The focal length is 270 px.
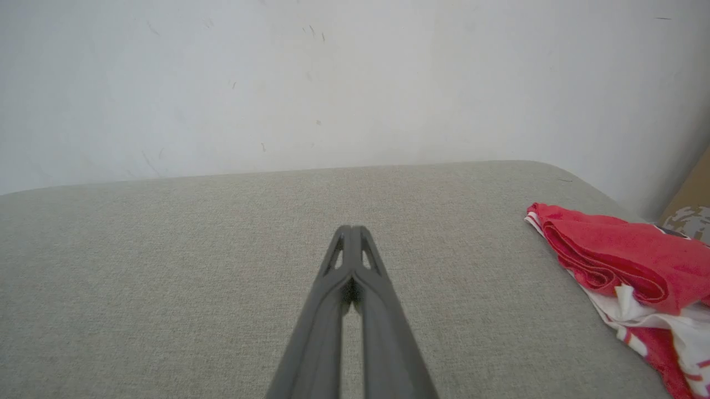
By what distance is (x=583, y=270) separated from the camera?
0.226 metres

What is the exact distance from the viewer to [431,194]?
367 millimetres

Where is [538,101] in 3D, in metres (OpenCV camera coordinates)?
(0.386, -0.202, 0.556)

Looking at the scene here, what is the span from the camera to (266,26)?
0.475 meters

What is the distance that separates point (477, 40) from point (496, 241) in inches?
16.11

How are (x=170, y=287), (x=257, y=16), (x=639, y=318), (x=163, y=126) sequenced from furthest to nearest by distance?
1. (x=163, y=126)
2. (x=257, y=16)
3. (x=170, y=287)
4. (x=639, y=318)

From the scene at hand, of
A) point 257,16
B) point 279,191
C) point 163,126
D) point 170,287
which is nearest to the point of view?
point 170,287

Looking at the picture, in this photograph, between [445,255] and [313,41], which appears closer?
[445,255]

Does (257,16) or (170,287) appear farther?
(257,16)

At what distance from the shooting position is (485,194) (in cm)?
36.7

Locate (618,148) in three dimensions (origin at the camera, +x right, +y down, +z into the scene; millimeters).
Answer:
(623, -118, 613)

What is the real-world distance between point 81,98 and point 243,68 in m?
0.343

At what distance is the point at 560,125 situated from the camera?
0.583m

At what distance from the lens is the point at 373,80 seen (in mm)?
527

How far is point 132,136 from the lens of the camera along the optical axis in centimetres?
56.8

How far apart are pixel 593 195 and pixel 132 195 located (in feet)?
2.215

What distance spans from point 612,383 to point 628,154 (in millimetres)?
703

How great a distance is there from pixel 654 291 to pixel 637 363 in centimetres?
5.2

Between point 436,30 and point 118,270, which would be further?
point 436,30

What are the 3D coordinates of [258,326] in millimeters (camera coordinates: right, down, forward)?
(-72, 98, 208)

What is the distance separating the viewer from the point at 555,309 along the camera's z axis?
214 millimetres

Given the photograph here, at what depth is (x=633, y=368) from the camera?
176 millimetres

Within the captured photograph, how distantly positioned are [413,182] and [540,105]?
15.01 inches
